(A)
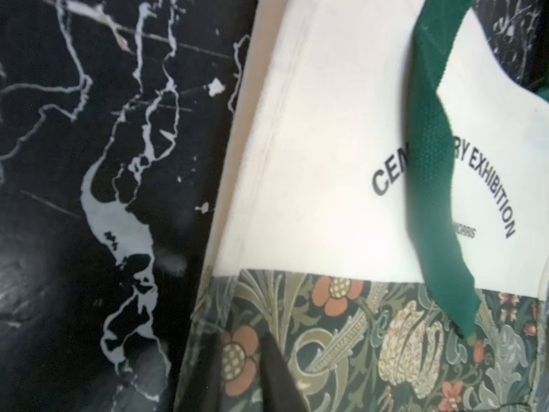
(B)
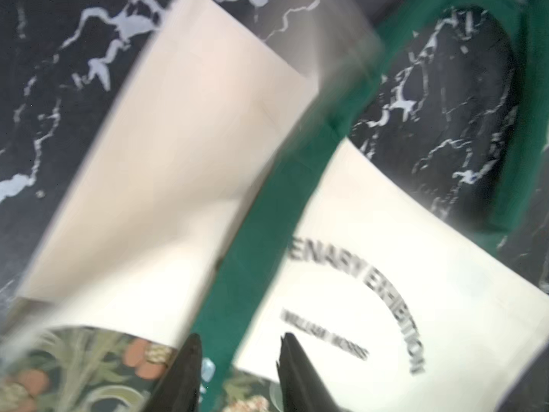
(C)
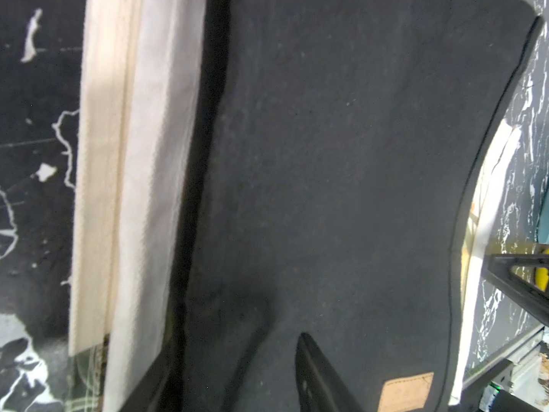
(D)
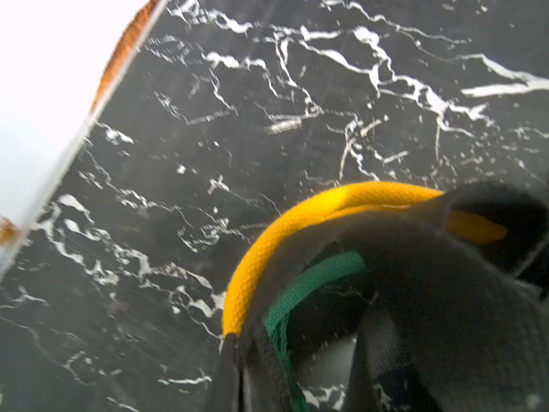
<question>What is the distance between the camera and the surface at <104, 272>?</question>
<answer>7.0 inches.</answer>
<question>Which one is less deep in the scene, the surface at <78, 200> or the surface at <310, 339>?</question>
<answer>The surface at <310, 339>.</answer>
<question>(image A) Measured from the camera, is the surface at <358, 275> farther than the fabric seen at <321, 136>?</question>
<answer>Yes.</answer>
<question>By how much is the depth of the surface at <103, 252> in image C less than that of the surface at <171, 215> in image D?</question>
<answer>3.4 inches.</answer>
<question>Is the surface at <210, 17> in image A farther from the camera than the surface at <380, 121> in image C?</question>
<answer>No.</answer>
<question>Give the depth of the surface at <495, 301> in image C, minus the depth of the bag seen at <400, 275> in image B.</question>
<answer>8.3 inches.</answer>
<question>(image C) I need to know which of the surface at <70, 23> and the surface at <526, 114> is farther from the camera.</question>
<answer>The surface at <526, 114>.</answer>
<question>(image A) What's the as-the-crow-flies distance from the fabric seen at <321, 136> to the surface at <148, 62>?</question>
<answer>2.7 inches.</answer>
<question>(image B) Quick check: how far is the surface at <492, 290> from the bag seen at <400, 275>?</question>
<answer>4.2 inches.</answer>
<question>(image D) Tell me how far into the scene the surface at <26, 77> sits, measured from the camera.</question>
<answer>6.5 inches.</answer>
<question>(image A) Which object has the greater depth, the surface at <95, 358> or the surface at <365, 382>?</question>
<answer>The surface at <365, 382>.</answer>
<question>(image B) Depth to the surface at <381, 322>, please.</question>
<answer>7.6 inches.</answer>
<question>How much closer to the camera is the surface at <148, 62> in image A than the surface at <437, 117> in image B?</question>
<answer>4.5 inches.</answer>
